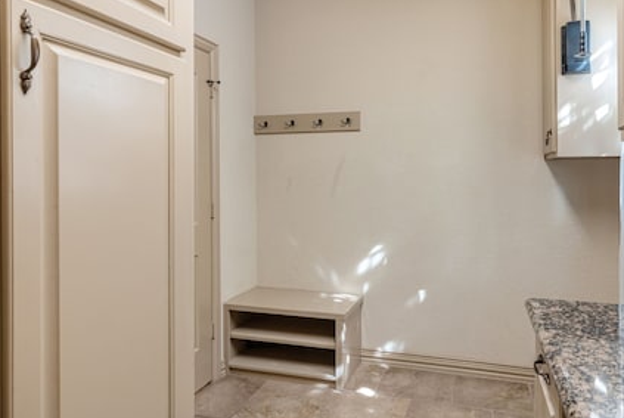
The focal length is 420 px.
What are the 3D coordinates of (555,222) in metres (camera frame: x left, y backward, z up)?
(-1.52, -2.42, -0.08)

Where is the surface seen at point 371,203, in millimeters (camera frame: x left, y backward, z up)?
(-421, -2846, 44)

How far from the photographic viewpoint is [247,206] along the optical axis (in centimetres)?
308

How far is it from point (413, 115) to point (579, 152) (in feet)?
3.45

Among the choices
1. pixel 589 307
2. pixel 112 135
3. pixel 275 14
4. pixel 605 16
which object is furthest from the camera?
pixel 275 14

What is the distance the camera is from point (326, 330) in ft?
9.27

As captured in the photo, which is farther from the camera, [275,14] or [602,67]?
[275,14]

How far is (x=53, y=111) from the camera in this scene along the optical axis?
860 millimetres

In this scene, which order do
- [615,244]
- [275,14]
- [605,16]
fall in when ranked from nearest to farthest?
1. [605,16]
2. [615,244]
3. [275,14]

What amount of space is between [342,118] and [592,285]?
1.92m

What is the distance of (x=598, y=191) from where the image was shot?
2311 millimetres

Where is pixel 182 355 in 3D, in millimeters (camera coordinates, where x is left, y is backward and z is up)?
(346, -1228, -400)

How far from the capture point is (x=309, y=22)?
295 cm

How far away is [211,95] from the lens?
8.84ft

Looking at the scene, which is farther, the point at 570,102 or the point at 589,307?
the point at 570,102

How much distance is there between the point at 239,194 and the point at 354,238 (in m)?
0.86

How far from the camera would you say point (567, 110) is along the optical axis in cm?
201

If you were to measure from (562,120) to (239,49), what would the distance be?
2130 millimetres

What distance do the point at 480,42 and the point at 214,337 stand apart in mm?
2527

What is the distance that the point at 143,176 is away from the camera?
107 centimetres

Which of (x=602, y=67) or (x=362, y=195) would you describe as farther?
(x=362, y=195)

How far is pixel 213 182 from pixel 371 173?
1.03 metres

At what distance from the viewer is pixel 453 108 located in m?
2.60
